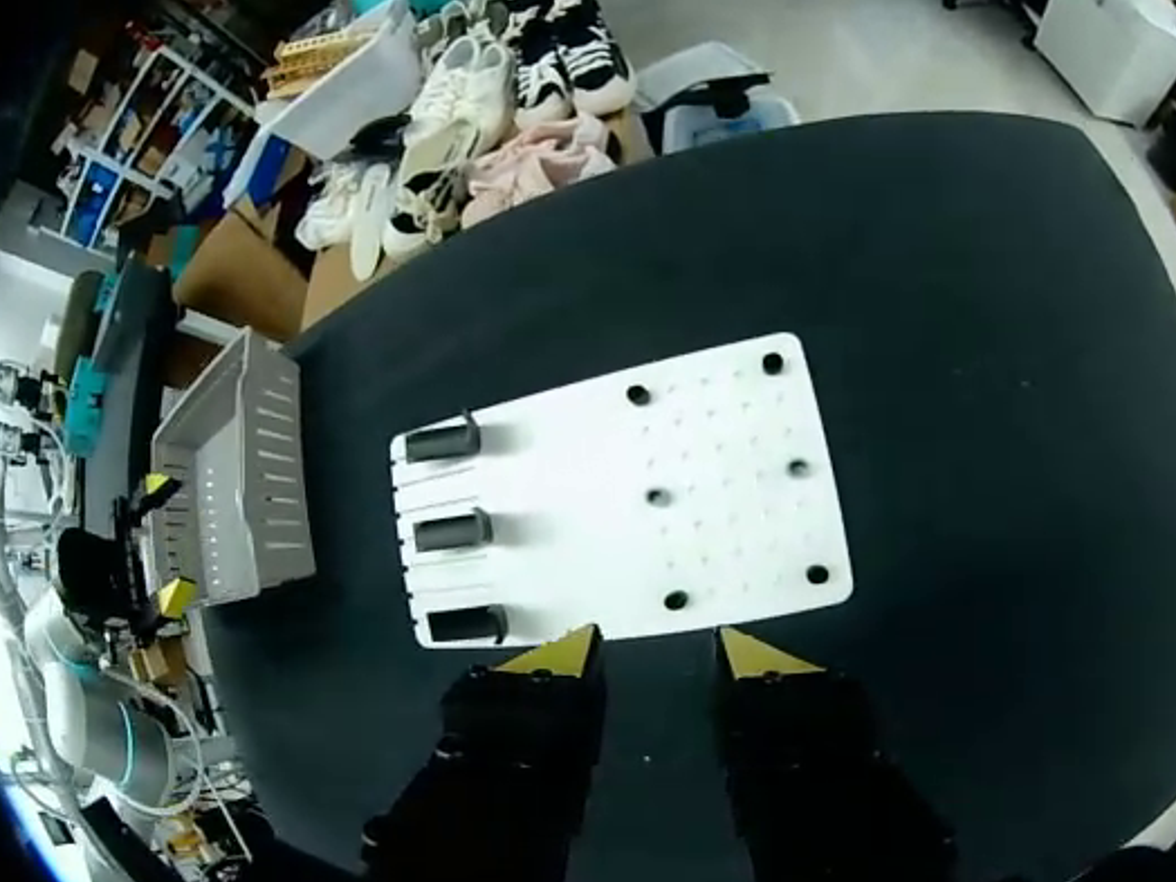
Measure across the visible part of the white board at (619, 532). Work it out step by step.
Physical size ≈ 15.8 cm
Opposite edges: (589, 381), (640, 636)
Apparent size = √((640 − 589)² + (636 − 381)²) = 260 px
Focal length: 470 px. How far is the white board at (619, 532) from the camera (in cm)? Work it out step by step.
Depth = focal length × physical size / apparent size = 470 × 15.8 / 260 = 28.6 cm
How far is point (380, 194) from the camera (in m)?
0.657
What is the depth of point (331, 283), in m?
0.715
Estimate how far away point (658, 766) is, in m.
0.259
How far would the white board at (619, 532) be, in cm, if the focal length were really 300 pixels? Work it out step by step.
Depth = focal length × physical size / apparent size = 300 × 15.8 / 260 = 18.2 cm
